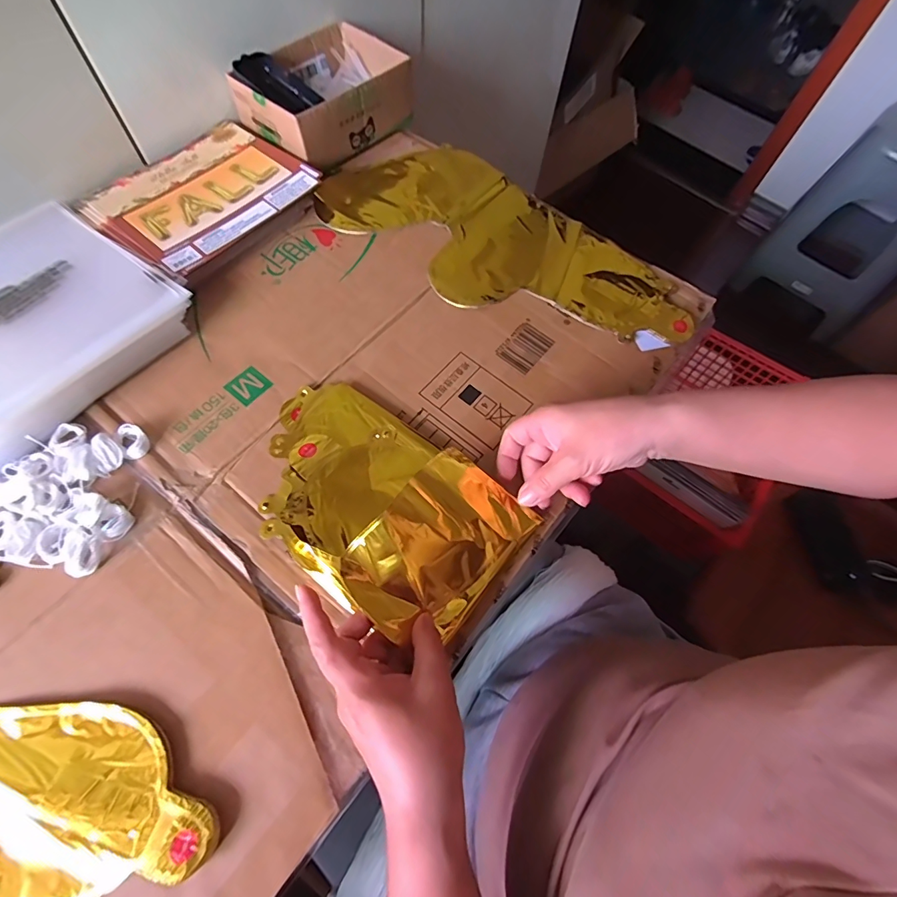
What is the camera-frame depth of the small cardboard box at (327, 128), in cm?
56.0
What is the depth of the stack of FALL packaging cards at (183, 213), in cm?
50.1
